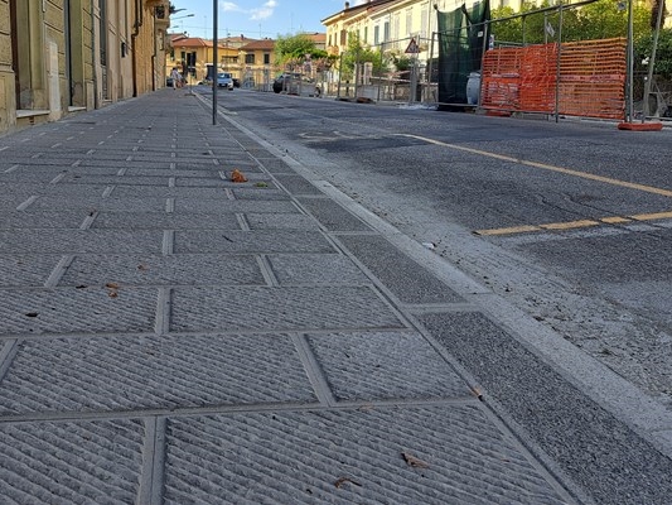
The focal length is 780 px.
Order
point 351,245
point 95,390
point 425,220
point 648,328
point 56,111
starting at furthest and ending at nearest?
point 56,111 > point 425,220 > point 351,245 > point 648,328 > point 95,390

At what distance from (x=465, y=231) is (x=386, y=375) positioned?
3039 millimetres

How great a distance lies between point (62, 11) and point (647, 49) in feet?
65.0

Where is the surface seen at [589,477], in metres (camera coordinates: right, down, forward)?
(0.65, 0.58, 1.99)

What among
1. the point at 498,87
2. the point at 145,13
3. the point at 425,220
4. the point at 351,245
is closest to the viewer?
the point at 351,245

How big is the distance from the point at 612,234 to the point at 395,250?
1630 mm

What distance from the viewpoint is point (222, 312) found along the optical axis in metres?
3.23

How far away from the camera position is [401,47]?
58.1 metres

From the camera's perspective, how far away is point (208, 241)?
15.0 feet

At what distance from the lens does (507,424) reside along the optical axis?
227 cm

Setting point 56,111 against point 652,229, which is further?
point 56,111

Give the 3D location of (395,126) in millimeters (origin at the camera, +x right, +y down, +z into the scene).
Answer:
(1225, -2592, 16026)

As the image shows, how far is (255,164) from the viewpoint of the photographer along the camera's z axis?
8.79 metres

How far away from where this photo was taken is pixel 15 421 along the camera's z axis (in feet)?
7.13

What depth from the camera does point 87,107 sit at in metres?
19.3

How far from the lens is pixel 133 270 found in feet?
12.6

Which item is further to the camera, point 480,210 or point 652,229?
point 480,210

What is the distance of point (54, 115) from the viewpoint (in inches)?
573

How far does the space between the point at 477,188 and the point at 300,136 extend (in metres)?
7.14

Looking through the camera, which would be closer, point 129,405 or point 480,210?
point 129,405

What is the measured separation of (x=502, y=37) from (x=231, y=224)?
31821mm

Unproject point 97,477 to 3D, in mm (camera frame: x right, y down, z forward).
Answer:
(-580, 548, 1890)

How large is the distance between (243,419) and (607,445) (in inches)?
40.5
